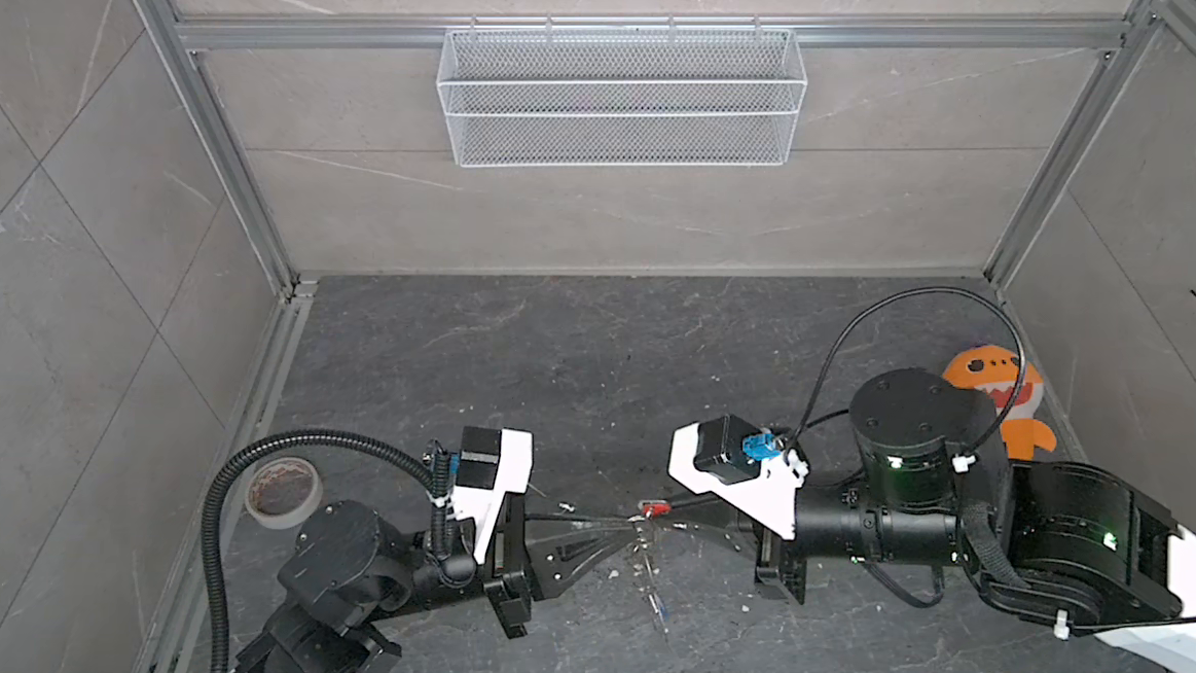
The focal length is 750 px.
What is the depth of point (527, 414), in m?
1.063
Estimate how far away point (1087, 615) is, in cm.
37.5
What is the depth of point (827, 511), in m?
0.462
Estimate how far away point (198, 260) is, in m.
1.011
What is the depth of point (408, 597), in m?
0.526
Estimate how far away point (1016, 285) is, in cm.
125.0
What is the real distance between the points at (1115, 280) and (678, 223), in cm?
60.6
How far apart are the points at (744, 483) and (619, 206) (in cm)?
79.7
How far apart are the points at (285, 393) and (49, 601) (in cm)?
39.0
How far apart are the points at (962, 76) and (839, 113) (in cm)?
16.1
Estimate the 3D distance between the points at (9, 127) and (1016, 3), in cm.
109.7
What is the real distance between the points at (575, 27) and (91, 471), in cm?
74.2
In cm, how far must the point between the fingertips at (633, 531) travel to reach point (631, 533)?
0.4
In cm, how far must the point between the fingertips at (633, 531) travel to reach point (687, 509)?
5.8
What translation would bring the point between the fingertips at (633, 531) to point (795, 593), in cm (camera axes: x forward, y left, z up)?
-6.8, -10.1, -2.2
